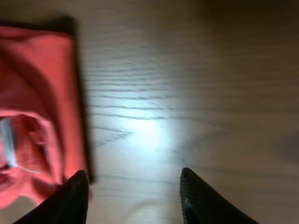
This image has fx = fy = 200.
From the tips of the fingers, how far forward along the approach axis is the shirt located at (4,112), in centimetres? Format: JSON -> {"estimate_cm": 6.0}
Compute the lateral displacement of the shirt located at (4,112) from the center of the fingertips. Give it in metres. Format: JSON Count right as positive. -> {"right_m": -0.093}
